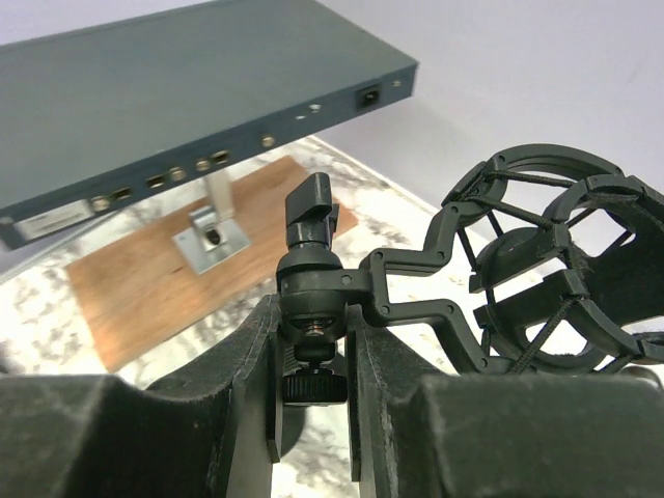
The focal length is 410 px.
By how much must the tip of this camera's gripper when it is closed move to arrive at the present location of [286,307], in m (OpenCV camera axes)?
(-0.008, -0.003, -0.029)

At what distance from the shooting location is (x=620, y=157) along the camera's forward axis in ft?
1.454

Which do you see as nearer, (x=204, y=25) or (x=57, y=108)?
(x=57, y=108)

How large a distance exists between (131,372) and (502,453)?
624 mm

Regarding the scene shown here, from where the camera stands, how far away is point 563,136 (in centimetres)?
47.7

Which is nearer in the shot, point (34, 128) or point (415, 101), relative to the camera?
point (34, 128)

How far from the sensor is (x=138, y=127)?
370 millimetres

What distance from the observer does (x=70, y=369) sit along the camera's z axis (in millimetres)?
565

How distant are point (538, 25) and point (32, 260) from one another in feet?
2.687

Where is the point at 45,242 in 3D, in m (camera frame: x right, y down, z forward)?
(-0.514, -0.016, 0.714)

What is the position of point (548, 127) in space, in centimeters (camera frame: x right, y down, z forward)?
(25.6, -14.9, 48.4)

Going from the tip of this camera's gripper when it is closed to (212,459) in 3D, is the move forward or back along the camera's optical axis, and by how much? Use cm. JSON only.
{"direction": "back", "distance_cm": 9.0}

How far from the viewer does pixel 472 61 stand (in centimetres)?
50.6

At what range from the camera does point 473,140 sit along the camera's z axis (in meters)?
0.578

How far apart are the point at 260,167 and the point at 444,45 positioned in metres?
0.416

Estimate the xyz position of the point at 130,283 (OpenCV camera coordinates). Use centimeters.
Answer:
(-32.1, 5.1, 63.5)

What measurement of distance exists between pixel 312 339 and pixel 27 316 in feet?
2.248

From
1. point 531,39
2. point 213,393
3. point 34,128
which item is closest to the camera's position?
point 213,393

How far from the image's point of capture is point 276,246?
66.9 cm

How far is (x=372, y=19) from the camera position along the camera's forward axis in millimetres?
577

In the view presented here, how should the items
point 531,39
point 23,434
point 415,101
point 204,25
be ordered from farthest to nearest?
point 415,101 > point 204,25 > point 531,39 > point 23,434

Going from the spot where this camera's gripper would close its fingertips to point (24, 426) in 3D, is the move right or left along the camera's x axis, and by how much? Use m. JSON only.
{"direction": "left", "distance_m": 0.018}

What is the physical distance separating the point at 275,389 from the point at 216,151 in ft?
1.031

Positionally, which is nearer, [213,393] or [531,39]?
[213,393]

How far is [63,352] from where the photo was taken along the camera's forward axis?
1.908 feet

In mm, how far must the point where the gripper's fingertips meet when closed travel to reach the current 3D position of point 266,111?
293

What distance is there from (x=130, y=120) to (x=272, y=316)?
1.114 feet
